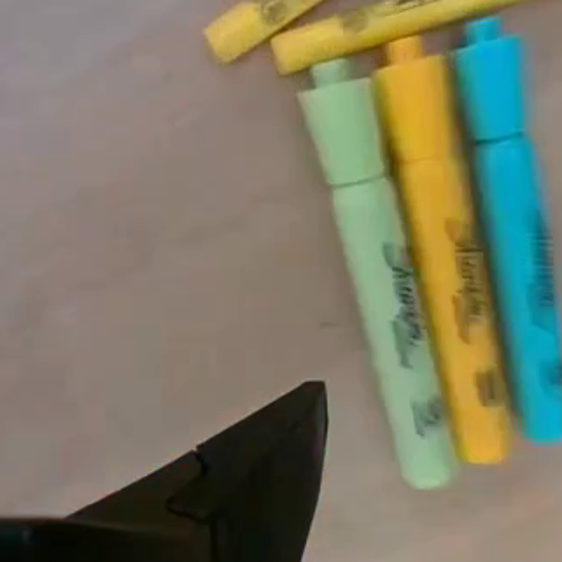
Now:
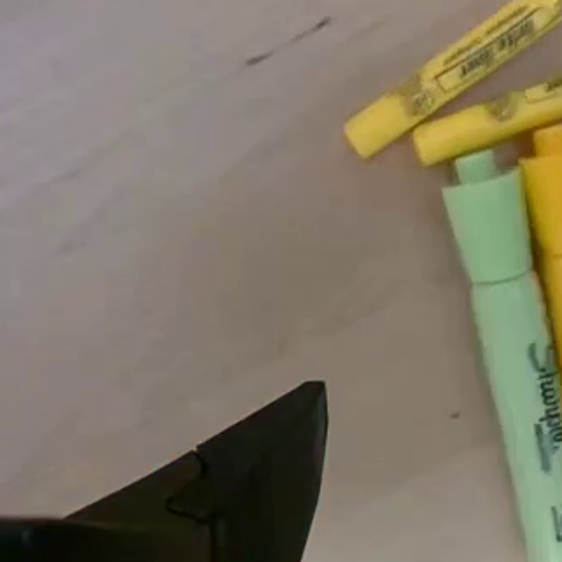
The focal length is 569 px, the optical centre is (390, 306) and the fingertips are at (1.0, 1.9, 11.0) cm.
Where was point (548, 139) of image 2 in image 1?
[399, 50]
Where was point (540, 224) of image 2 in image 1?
[392, 132]
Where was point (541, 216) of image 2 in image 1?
[394, 124]
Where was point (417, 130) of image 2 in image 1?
[275, 38]
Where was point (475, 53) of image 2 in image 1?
out of view
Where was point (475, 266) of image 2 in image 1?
[333, 169]
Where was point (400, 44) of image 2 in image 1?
out of view
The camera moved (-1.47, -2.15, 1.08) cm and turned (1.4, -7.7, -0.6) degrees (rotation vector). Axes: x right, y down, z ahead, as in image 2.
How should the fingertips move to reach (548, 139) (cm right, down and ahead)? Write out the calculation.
In image 1: (399, 50)
Lens distortion: small
Without the rotation = (399, 50) rotated by (-1.4, 7.7, 0.6) degrees = (478, 64)
Disparity in y = 64 − 139 = -75 px
Pixels from centre = 64 − 306 = -242 px
Depth = (focal length × move down − pixels from centre × move ahead) / disparity = (569 × (-2.15) − (-242) × 1.08) / (-75) = (-1223.35 − (-261.36)) / (-75) = -961.99 / (-75) = 12.8 cm
Right of the camera = (x − centre x) × depth / focal length = (548 − 390) × 12.8 / 569 = 3.6 cm
Down from the camera = (y − centre y) × depth / focal length = (139 − 306) × 12.8 / 569 = -3.8 cm
Offset = (right, down, depth) − fingertips = (3.6, -3.8, 12.8) − (1.0, 1.9, 11.0) = (2.6, -5.7, 1.8) cm
If I closed now, would that point be between the fingertips? no
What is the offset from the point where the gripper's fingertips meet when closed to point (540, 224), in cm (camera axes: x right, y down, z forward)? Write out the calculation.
In image 1: (392, 132)
Lens distortion: small
Without the rotation = (392, 132) rotated by (-1.4, 7.7, 0.6) degrees = (470, 146)
Disparity in y = 146 − 224 = -78 px
Pixels from centre = 146 − 306 = -160 px
Depth = (focal length × move down − pixels from centre × move ahead) / disparity = (569 × (-2.15) − (-160) × 1.08) / (-78) = (-1223.35 − (-172.8)) / (-78) = -1050.55 / (-78) = 13.5 cm
Right of the camera = (x − centre x) × depth / focal length = (540 − 390) × 13.5 / 569 = 3.6 cm
Down from the camera = (y − centre y) × depth / focal length = (224 − 306) × 13.5 / 569 = -1.9 cm
Offset = (right, down, depth) − fingertips = (3.6, -1.9, 13.5) − (1.0, 1.9, 11.0) = (2.6, -3.8, 2.5) cm
If I closed now, would that point be between the fingertips? no
